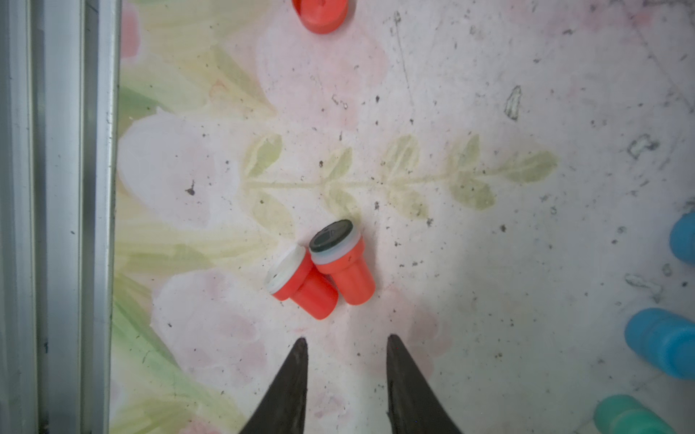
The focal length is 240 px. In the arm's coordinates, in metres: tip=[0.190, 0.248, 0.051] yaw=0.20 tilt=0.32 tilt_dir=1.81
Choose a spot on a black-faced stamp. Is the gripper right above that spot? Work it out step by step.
Black-faced stamp: pixel (346, 273)
Going straight down, the gripper lands at: (346, 297)
Error right in the picture: about 0.000 m
Error up in the picture: about 0.021 m
Picture right, in the arm's axes = (cos(yaw), sin(yaw)) = (cos(0.20), sin(0.20)) = (0.980, 0.199)
Picture up, in the arm's axes = (-sin(yaw), cos(yaw)) = (-0.199, 0.980)
Move = error right * picture right + error up * picture up = 0.000 * (0.980, 0.199) + 0.021 * (-0.199, 0.980) = (-0.004, 0.021) m
New position = tip + move = (0.190, 0.248) + (-0.004, 0.021) = (0.186, 0.269) m
Length of the move = sqrt((-0.004)^2 + 0.021^2) = 0.021 m
Lined up (within 0.02 m)? 0.021 >= 0.02, so no
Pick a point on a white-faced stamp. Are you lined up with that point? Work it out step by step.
White-faced stamp: pixel (301, 286)
Going straight down, the gripper lands at: (346, 297)
Error right in the picture: about -0.021 m
Error up in the picture: about 0.016 m
Picture right, in the arm's axes = (cos(yaw), sin(yaw)) = (cos(0.20), sin(0.20)) = (0.980, 0.199)
Picture up, in the arm's axes = (-sin(yaw), cos(yaw)) = (-0.199, 0.980)
Move = error right * picture right + error up * picture up = -0.021 * (0.980, 0.199) + 0.016 * (-0.199, 0.980) = (-0.024, 0.012) m
New position = tip + move = (0.190, 0.248) + (-0.024, 0.012) = (0.166, 0.260) m
Length of the move = sqrt((-0.024)^2 + 0.012^2) = 0.027 m
Lined up (within 0.02 m)? 0.027 >= 0.02, so no
